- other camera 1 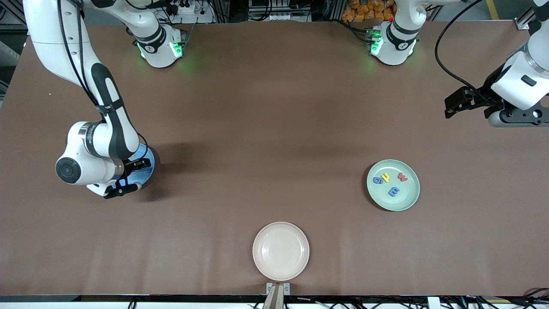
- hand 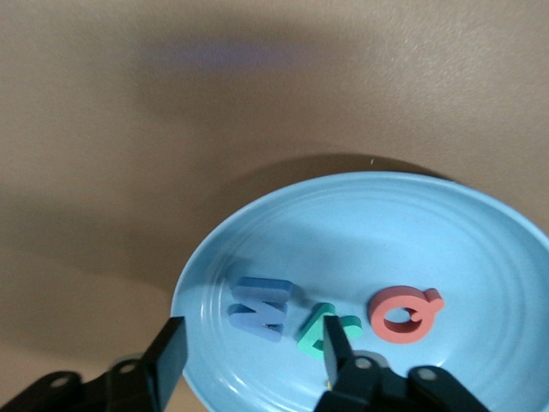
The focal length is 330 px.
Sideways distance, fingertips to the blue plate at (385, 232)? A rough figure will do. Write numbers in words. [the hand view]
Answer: right six centimetres
